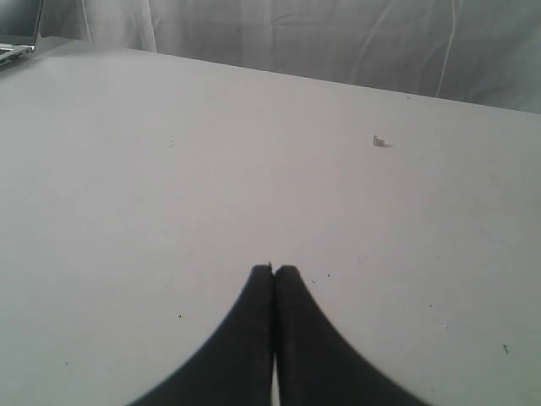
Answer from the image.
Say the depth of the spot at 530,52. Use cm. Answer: 61.8
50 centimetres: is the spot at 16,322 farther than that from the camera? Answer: No.
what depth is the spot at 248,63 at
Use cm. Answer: 74.2
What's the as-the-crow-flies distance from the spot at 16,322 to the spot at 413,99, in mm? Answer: 556
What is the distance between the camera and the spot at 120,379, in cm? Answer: 24.3
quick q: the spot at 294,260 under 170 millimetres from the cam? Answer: No.
